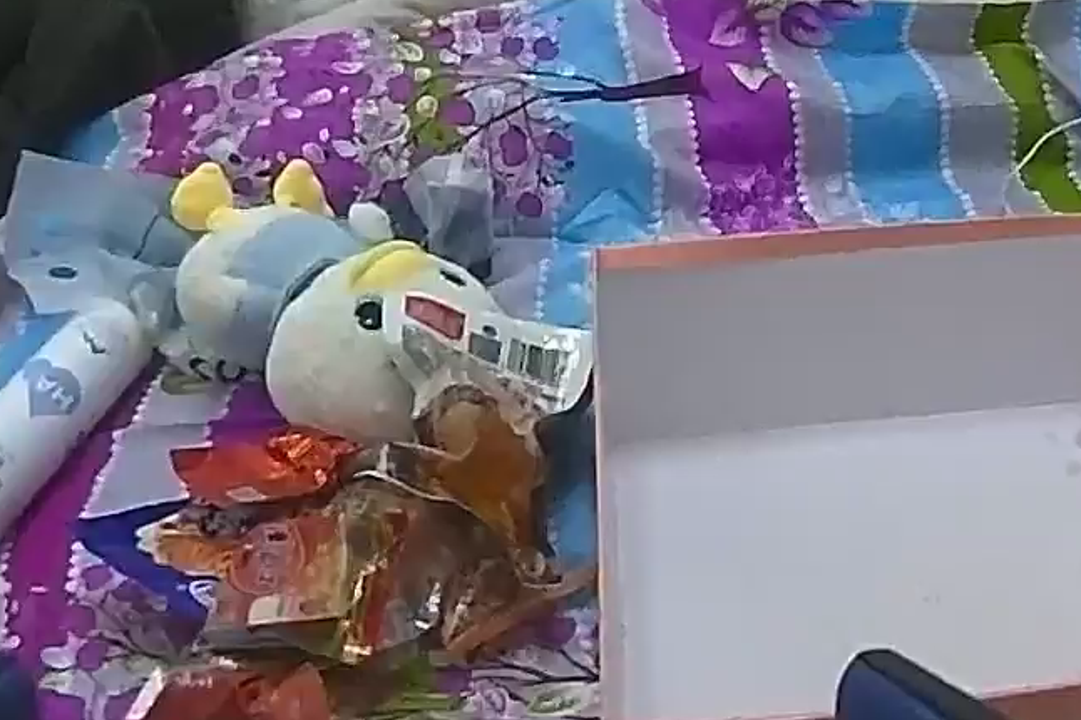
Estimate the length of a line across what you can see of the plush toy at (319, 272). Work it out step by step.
Physical size ≈ 13.0 cm
Endpoints: (251, 370), (368, 202)
Size in the image = √((368 - 251)² + (370 - 202)²) = 205 px
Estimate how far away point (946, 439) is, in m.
0.650
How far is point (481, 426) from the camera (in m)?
0.568
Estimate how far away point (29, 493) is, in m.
0.692
